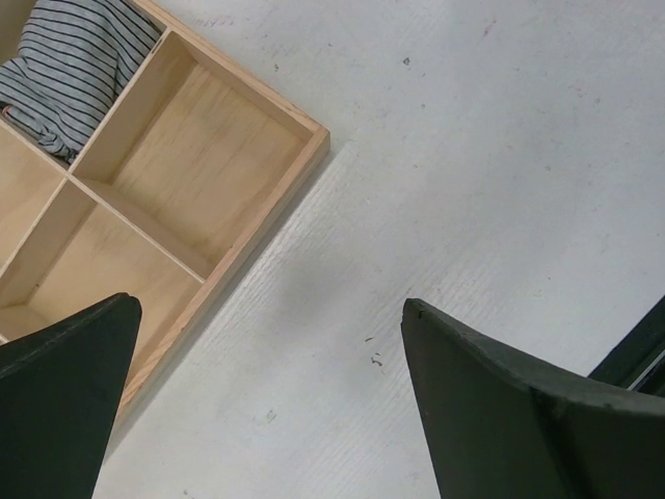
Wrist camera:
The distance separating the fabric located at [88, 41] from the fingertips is 22.3 centimeters.
